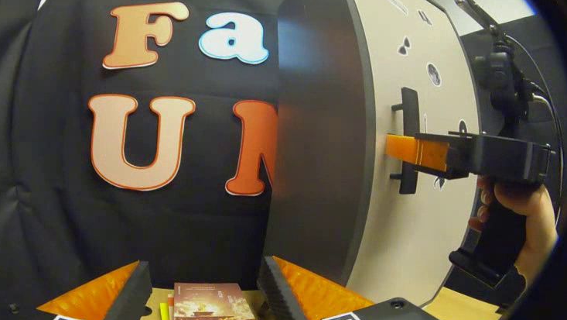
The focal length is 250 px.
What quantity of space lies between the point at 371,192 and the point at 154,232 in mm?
623

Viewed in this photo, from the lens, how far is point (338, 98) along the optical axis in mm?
372

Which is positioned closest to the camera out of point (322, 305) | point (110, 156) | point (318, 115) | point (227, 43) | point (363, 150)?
point (322, 305)

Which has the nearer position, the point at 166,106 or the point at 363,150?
the point at 363,150

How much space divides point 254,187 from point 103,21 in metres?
0.822

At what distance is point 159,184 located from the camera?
63.7cm

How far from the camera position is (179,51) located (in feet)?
2.190

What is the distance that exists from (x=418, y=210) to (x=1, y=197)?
1013 millimetres

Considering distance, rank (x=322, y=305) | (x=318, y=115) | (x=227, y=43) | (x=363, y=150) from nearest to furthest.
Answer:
(x=322, y=305), (x=363, y=150), (x=318, y=115), (x=227, y=43)

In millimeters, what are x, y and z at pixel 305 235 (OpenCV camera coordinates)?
(46, 153, 441)

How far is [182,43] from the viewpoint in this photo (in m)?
0.673

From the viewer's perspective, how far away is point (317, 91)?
43.6 centimetres

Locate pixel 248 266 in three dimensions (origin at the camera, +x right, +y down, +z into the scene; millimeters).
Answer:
(-91, 386, 737)

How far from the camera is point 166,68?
650 millimetres

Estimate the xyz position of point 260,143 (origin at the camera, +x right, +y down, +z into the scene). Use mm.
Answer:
(-67, -54, 731)

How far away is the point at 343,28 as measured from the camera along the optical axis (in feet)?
1.100

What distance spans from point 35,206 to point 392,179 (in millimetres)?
911

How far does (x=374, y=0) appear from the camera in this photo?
327 millimetres

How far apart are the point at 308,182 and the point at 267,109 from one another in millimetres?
367

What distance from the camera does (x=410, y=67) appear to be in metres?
0.336

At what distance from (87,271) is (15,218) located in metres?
0.338

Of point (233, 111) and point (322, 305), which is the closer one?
point (322, 305)
